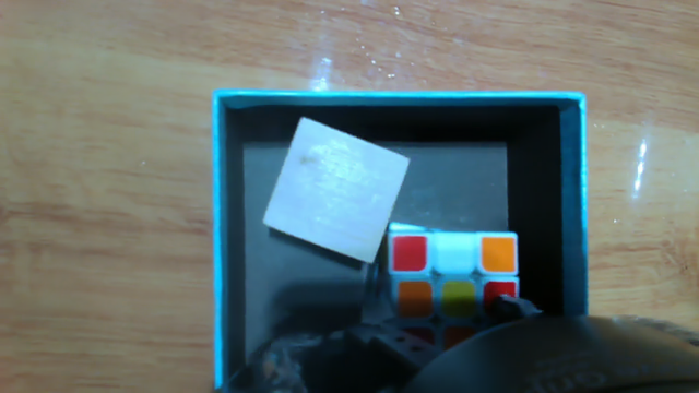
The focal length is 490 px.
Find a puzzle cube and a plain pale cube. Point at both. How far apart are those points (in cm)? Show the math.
Puzzle cube: at (452, 276), depth ~ 19.2 cm
Plain pale cube: at (335, 188), depth ~ 20.4 cm
Difference across the image ~ 5.8 cm
Depth difference = 20.4 - 19.2 = 1.2 cm
Straight-line distance = sqrt(difference across the image**2 + depth difference**2) = sqrt(5.8**2 + 1.2**2) = 5.9 cm
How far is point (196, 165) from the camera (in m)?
0.259
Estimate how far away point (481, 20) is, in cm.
27.1
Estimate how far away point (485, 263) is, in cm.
19.4
